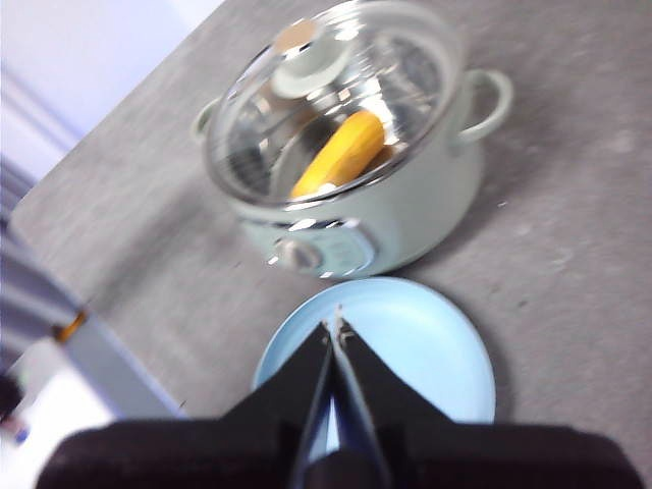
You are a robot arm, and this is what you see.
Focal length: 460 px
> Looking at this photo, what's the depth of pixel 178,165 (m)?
Close to 0.667m.
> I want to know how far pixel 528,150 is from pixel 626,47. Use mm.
The distance is about 162mm.
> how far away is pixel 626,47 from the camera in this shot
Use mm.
484mm from the camera.
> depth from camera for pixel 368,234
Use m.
That's 0.367m.
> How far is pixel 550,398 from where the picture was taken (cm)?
It's roughly 33.9cm from the lens.
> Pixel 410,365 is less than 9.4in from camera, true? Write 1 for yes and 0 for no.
0
